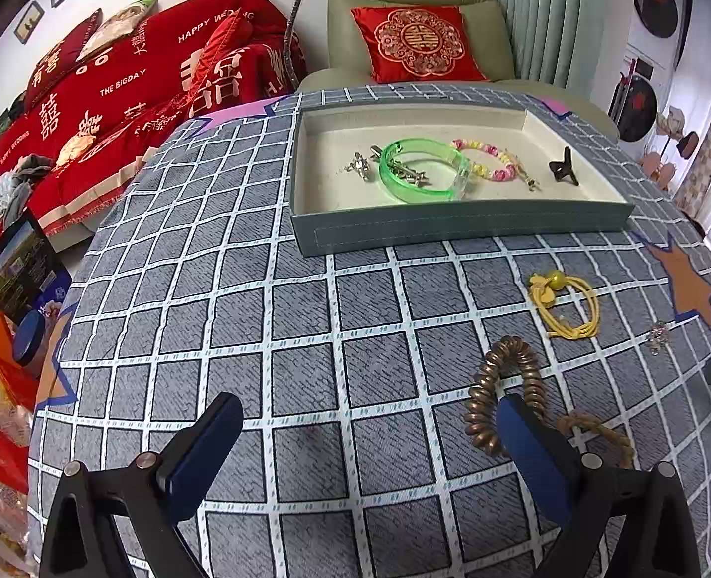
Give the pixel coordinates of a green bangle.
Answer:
[421,169]

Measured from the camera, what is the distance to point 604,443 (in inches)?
4.26

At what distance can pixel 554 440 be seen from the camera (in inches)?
2.64

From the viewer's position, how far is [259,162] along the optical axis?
0.29 meters

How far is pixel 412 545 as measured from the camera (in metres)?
0.10

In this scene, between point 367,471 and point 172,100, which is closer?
point 367,471

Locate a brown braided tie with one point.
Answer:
[602,430]

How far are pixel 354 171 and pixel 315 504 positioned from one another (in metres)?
0.25

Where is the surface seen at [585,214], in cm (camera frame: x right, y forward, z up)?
(18.1, 18.8, 6.3)

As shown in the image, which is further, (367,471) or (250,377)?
(250,377)

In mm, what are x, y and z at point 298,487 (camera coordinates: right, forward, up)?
(-27, 116, -89)

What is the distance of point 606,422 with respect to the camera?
0.377 feet

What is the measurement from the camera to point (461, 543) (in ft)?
0.31

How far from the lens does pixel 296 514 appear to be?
10.8cm

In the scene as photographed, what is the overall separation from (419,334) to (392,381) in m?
0.03

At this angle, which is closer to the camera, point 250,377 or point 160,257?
point 250,377

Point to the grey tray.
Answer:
(461, 221)

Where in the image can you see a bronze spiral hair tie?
(505,356)

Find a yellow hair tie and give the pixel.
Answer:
(570, 306)

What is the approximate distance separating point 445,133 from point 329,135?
0.427ft

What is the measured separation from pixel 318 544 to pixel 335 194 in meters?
0.23

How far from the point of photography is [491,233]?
0.656 feet
